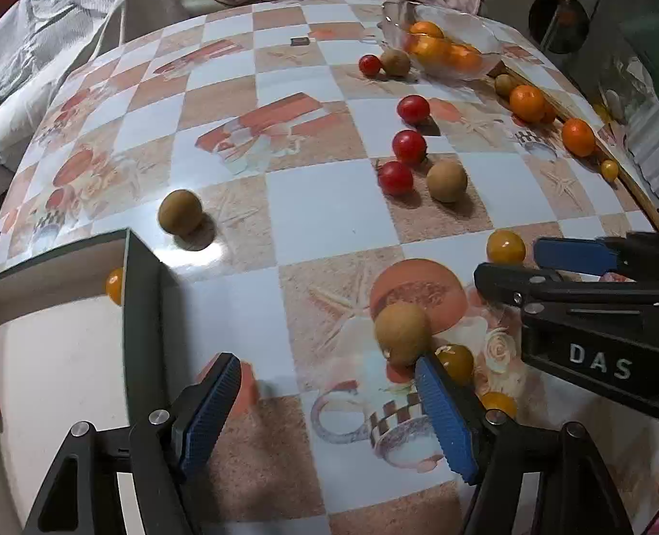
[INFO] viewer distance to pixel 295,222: 16.1 cm
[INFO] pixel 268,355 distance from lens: 13.4 cm
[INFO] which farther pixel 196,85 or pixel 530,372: pixel 196,85
